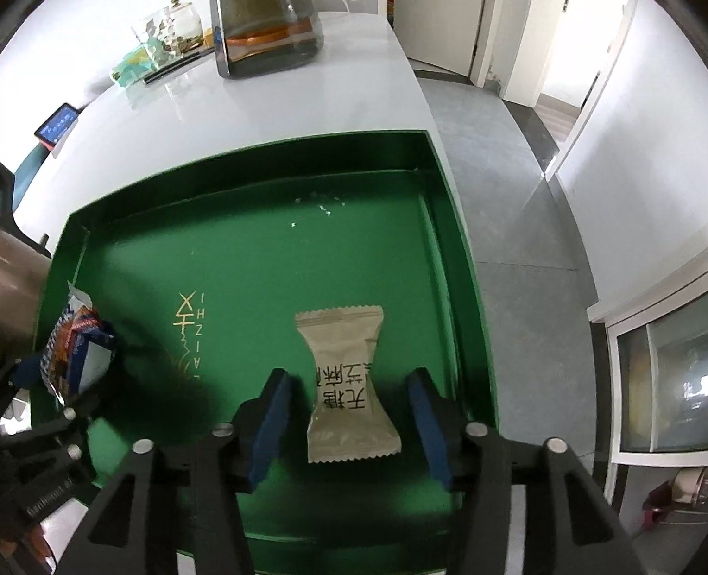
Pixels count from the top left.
Distance of the white tabletop located at (284,111) from the lens? Answer: 214 millimeters or so.
Tell me how much more distant pixel (395,349) is than the beige candy packet located at (347,385). Answer: About 24 millimeters further away.
Tell me how far into the scene the green tray located at (456,250) sits, measured from the camera. Answer: 123 millimeters.
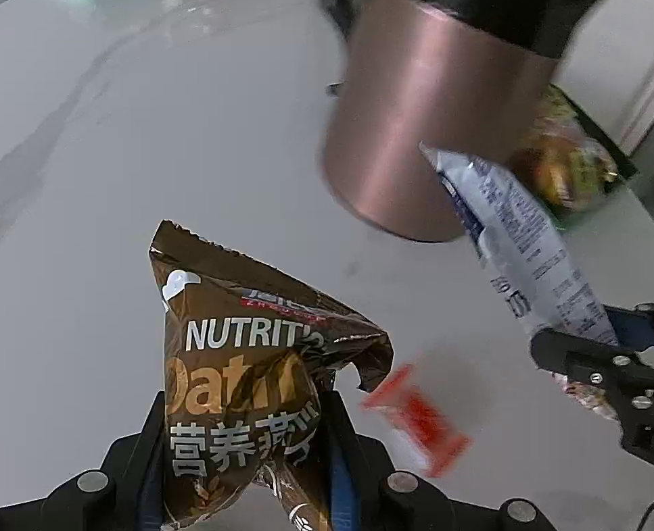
Distance of pixel (199,512) from the lens? Answer: 78 millimeters or so.
Tell me how much more distant pixel (101,84) is than the brown oatmeal packet located at (242,373). Answer: About 253 millimeters further away.
Tell me how far into the scene the white table located at (105,144) sits, measured from the camera. Answer: 292 millimeters.
